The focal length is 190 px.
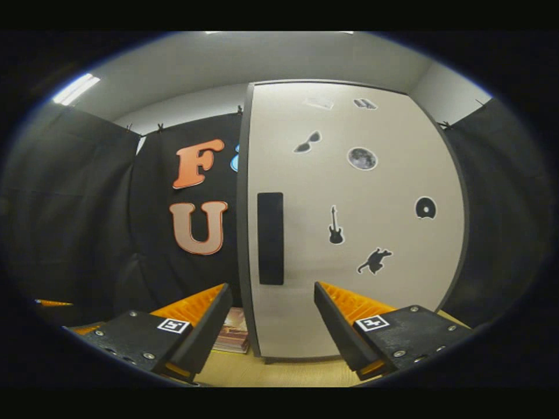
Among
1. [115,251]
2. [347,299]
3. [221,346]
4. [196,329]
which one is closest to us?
[196,329]

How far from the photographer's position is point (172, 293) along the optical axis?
2.859 ft

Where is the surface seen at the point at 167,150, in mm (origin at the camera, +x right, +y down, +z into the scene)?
(-712, -438, 978)

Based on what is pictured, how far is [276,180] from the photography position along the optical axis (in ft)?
0.91

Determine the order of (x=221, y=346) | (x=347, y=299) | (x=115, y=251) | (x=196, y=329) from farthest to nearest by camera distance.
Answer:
1. (x=115, y=251)
2. (x=221, y=346)
3. (x=347, y=299)
4. (x=196, y=329)

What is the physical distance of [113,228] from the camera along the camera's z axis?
794mm

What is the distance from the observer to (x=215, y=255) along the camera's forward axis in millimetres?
942

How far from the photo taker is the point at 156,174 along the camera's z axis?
91.6 centimetres

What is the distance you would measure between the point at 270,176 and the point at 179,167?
0.91m

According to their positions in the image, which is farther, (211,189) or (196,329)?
(211,189)

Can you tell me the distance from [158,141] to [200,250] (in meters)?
0.91

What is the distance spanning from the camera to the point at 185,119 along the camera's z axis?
156.9 cm

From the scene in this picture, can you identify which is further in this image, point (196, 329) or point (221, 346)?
point (221, 346)

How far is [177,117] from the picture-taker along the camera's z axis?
1552 millimetres

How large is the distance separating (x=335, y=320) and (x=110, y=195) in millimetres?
1281

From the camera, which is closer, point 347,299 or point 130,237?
point 347,299

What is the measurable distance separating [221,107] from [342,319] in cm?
213.9

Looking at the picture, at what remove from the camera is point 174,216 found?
893mm

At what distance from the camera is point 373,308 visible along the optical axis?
0.274 ft

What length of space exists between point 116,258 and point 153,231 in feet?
1.23

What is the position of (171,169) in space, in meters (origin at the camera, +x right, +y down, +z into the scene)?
(-0.635, -0.274, 0.942)

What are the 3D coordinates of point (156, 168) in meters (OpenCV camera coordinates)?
(-0.747, -0.292, 0.928)

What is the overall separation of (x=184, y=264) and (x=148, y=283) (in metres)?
0.32
